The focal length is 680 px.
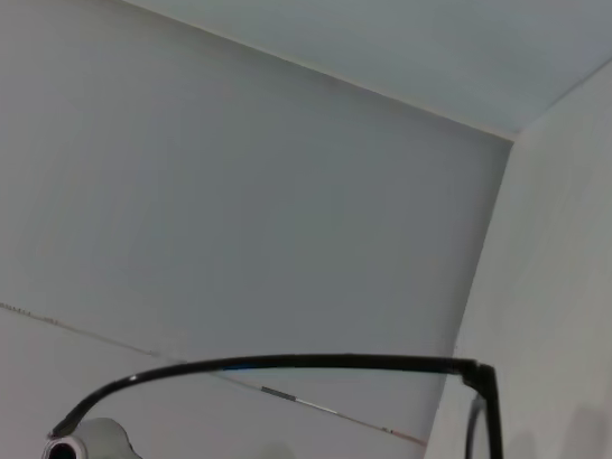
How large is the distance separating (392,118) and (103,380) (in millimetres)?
435

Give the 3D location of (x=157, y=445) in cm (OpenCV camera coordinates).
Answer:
(-15.5, 22.6, 70.9)

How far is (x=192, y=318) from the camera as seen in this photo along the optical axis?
73.2 cm

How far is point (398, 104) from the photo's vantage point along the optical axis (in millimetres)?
806

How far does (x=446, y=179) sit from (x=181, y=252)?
1.040ft

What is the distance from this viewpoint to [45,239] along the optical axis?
2.375ft

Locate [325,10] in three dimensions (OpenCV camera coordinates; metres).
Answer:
(0.020, -0.224, 0.701)

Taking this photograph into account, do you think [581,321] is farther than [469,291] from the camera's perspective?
No

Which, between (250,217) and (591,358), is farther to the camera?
(250,217)

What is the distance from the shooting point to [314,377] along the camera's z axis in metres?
0.741

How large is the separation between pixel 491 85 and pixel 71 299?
0.504 meters

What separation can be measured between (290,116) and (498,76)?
229 mm

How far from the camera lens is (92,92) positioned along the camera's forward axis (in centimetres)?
75.4

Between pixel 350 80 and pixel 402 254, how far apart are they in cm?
21.5

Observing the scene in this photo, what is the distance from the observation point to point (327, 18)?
714 millimetres

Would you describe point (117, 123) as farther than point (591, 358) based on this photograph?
Yes

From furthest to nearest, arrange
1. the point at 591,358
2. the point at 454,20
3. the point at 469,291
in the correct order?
the point at 469,291
the point at 454,20
the point at 591,358

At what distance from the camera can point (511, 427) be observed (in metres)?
0.591

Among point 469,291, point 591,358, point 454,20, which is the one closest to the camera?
point 591,358

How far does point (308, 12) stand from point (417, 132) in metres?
0.190

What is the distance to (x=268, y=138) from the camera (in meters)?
0.773

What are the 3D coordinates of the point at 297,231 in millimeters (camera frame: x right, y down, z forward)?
(-9, 2, 762)

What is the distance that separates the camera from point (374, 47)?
2.418ft
